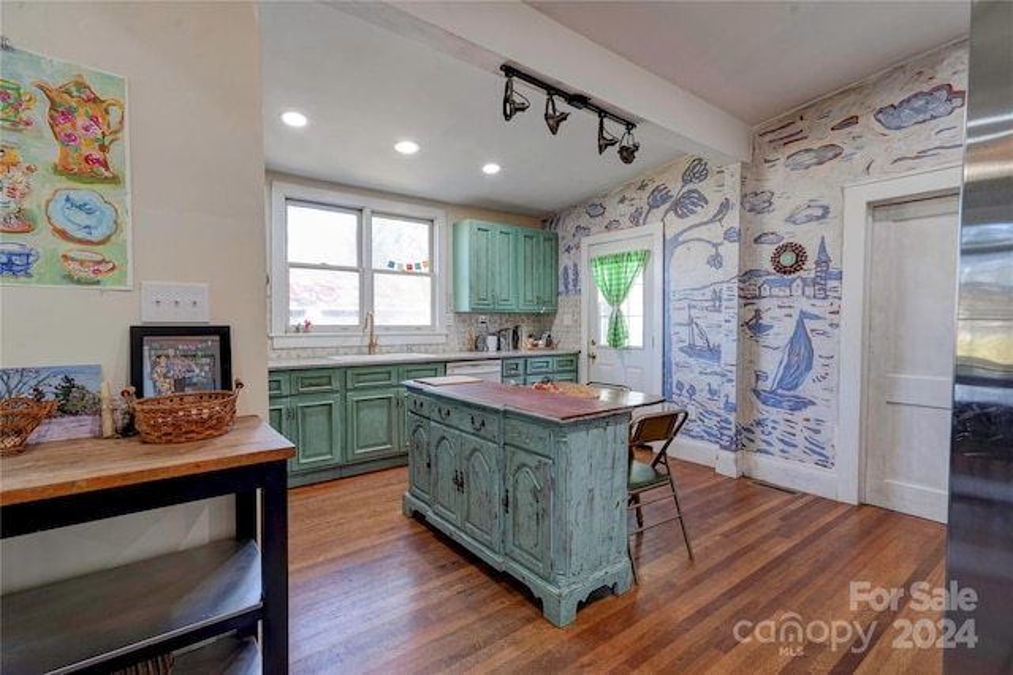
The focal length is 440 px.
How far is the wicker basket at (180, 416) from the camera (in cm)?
113.8
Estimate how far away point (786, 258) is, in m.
3.432
